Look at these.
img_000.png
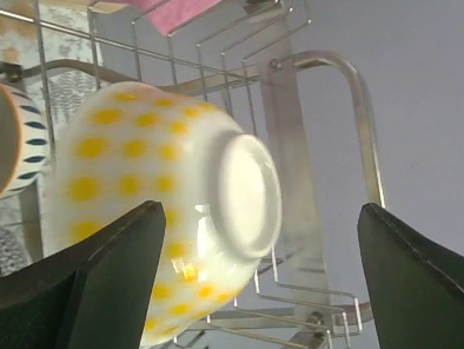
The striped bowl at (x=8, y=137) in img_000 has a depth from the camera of 0.391 m.
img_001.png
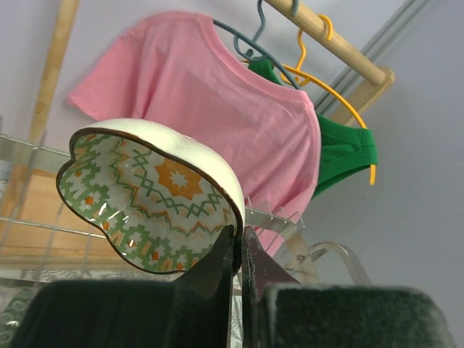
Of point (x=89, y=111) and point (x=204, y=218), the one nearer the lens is point (x=204, y=218).
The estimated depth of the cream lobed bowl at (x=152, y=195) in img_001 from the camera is 0.171 m.
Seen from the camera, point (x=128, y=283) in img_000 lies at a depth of 0.114 m.
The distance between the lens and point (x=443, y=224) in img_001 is 0.461 m.
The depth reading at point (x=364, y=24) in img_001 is 0.592 m.
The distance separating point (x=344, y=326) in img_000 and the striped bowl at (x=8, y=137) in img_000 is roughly 0.305 m.
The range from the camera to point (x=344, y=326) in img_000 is 0.314 m.
